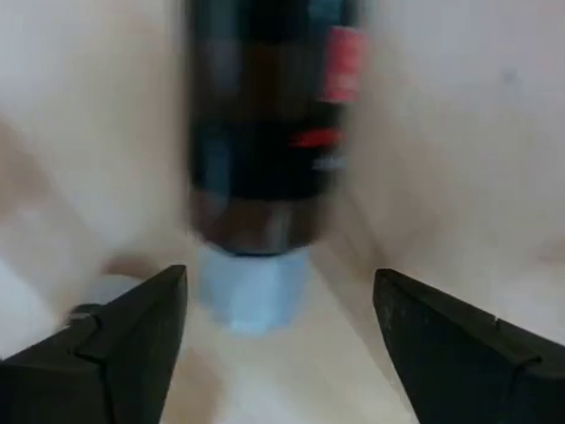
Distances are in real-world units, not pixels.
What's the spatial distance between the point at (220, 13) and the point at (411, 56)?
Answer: The distance is about 44 mm.
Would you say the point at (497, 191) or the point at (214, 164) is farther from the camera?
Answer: The point at (497, 191) is further.
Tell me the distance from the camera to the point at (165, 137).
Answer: 102 mm or so.
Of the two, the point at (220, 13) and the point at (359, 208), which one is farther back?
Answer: Farther: the point at (359, 208)
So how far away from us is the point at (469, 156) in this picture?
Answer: Around 100 mm.
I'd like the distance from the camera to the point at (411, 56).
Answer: Depth: 90 mm.
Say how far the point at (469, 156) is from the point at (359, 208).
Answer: I'd say 29 mm.
